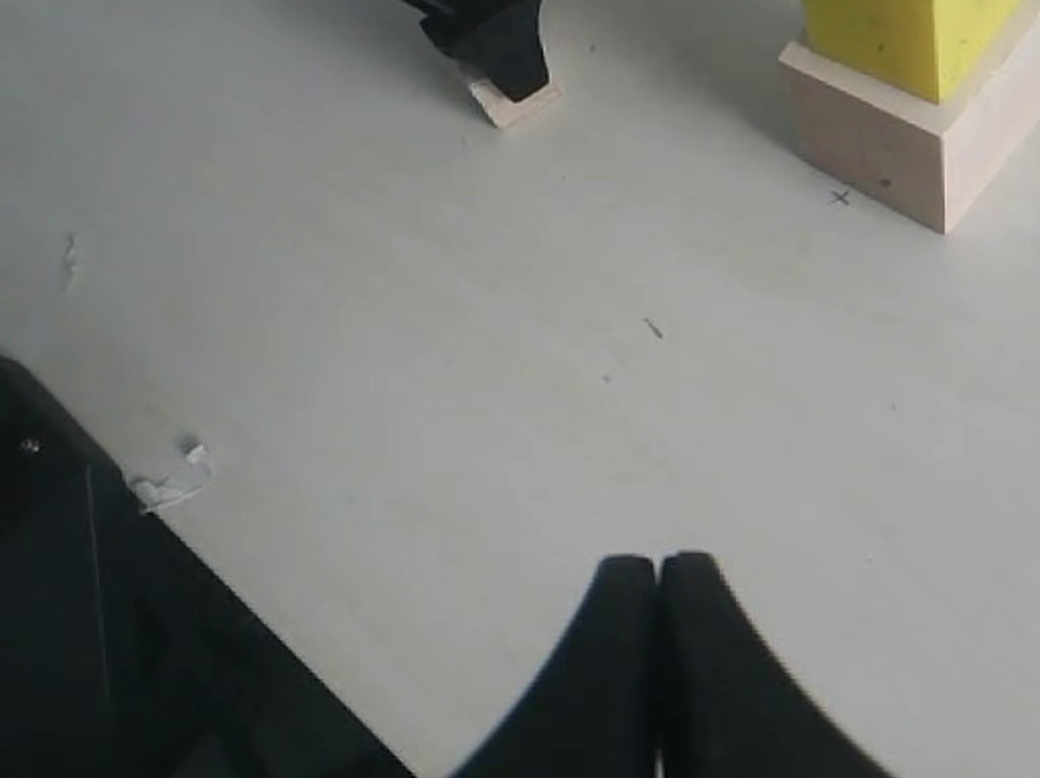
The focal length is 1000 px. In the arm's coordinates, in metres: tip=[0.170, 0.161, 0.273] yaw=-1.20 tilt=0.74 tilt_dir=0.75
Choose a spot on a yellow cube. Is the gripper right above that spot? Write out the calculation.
Yellow cube: at (913, 27)
Going straight down, the gripper lands at: (874, 678)
Error right in the picture ≈ 0.033 m
Error up in the picture ≈ 0.216 m
Picture right, in the arm's axes = (cos(yaw), sin(yaw)) = (cos(-1.20), sin(-1.20)) = (0.362, -0.932)
Picture up, in the arm's axes = (-sin(yaw), cos(yaw)) = (0.932, 0.362)
Move = error right × picture right + error up × picture up = 0.033 × (0.362, -0.932) + 0.216 × (0.932, 0.362) = (0.213, 0.047) m
Target = tip + move = (0.170, 0.161) + (0.213, 0.047) = (0.383, 0.208) m
Distance to move = √(0.213² + 0.047²) = 0.218 m
Lined up (within 0.02 m)? 0.218 ≥ 0.02, so no
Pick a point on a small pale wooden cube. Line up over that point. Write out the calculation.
Small pale wooden cube: at (925, 157)
Going straight down, the gripper lands at: (874, 678)
Error right in the picture ≈ 0.034 m
Error up in the picture ≈ 0.198 m
Picture right, in the arm's axes = (cos(yaw), sin(yaw)) = (cos(-1.20), sin(-1.20)) = (0.362, -0.932)
Picture up, in the arm's axes = (-sin(yaw), cos(yaw)) = (0.932, 0.362)
Move = error right × picture right + error up × picture up = 0.034 × (0.362, -0.932) + 0.198 × (0.932, 0.362) = (0.197, 0.040) m
Target = tip + move = (0.170, 0.161) + (0.197, 0.040) = (0.367, 0.201) m
Distance to move = √(0.197² + 0.040²) = 0.201 m
Already lined up (within 0.02 m)? 0.201 ≥ 0.02, so no
